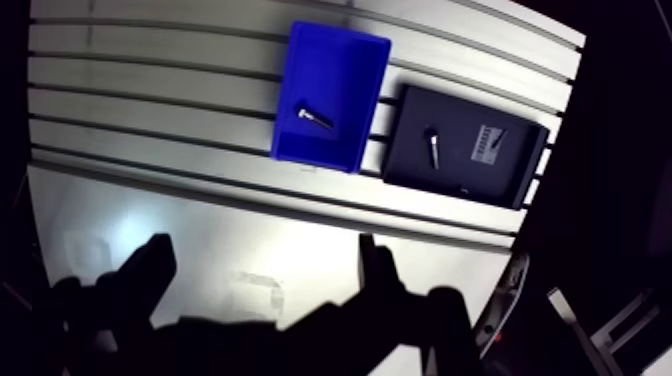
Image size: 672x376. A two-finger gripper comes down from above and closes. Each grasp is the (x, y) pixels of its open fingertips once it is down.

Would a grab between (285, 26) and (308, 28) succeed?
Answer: No

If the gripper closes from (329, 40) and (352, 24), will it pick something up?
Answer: No

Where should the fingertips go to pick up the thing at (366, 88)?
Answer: [[356, 87], [392, 72]]

